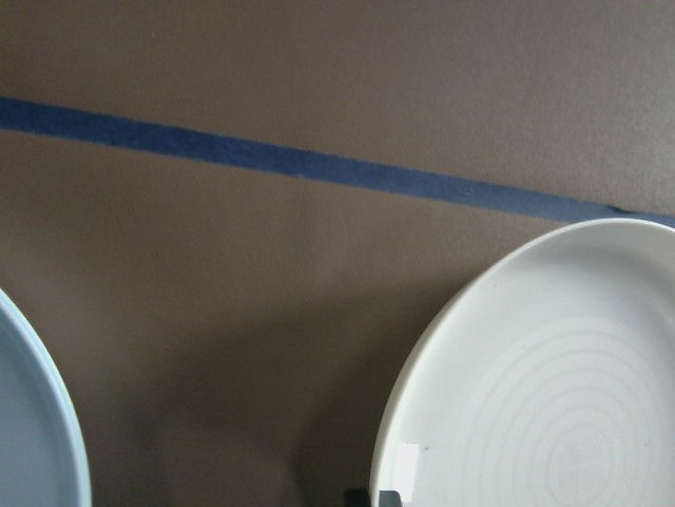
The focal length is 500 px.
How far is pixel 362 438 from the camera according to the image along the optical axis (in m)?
0.176

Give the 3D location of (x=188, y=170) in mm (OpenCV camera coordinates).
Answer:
(-49, -30, 164)

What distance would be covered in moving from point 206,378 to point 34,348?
51mm

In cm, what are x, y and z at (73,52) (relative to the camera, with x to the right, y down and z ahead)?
(-8.3, -6.6, 15.6)

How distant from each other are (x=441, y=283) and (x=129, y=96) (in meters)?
0.123

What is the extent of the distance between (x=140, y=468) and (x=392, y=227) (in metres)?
0.116

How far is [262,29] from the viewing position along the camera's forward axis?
169 millimetres

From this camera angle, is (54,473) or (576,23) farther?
(576,23)

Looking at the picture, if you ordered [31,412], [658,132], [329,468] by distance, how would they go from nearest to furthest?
[31,412] → [329,468] → [658,132]

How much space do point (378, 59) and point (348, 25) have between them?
0.015 metres

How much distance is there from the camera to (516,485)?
179 millimetres

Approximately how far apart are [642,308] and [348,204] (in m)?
0.117

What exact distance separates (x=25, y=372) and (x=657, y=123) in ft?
0.805

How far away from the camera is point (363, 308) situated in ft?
0.576

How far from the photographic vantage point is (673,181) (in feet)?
0.665

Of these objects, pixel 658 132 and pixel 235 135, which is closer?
pixel 235 135

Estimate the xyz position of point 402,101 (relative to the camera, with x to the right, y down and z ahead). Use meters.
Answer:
(0.024, -0.058, 0.179)

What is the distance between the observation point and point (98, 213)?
0.158m

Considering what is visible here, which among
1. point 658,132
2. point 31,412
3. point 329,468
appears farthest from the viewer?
point 658,132

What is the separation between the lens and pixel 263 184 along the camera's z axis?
16.9 cm

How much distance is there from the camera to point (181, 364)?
16.3 centimetres

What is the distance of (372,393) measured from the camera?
17.7 centimetres

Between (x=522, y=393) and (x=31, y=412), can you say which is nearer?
(x=31, y=412)
